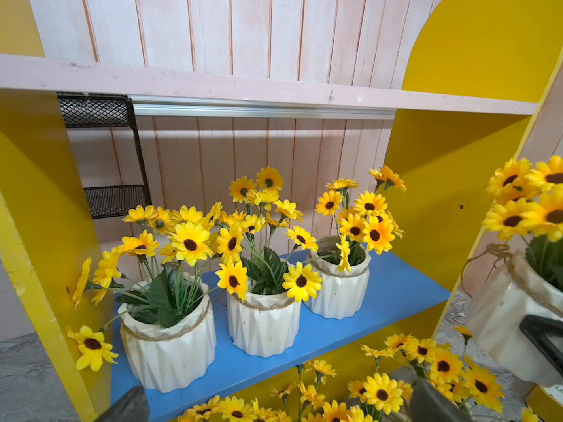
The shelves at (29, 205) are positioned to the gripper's left.
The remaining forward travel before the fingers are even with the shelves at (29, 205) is 3.5 in.
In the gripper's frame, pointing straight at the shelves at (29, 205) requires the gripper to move up.
